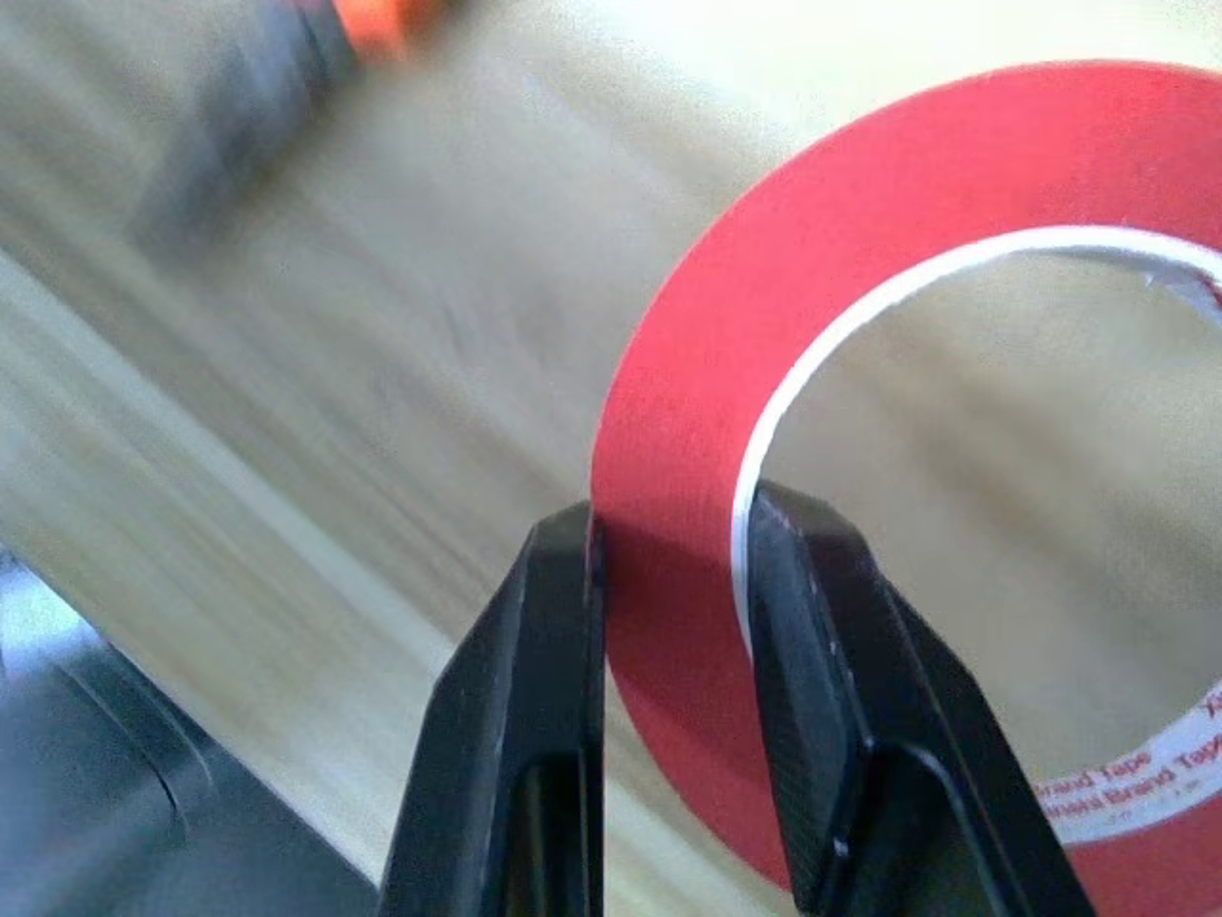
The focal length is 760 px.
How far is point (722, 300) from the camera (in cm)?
9.4
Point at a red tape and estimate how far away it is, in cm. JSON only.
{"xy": [1066, 157], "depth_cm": 8.7}
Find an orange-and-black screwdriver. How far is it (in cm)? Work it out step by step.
Position in the image: (308, 48)
Edges: (228, 49), (302, 129)
Apparent span = √((302 - 228)² + (129 - 49)²) = 109 px
Physical span ≈ 2.5 cm
Depth = focal length · physical span / apparent span = 760 · 2.5 / 109 = 17.4 cm
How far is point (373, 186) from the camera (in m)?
0.176
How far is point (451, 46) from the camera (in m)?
0.174
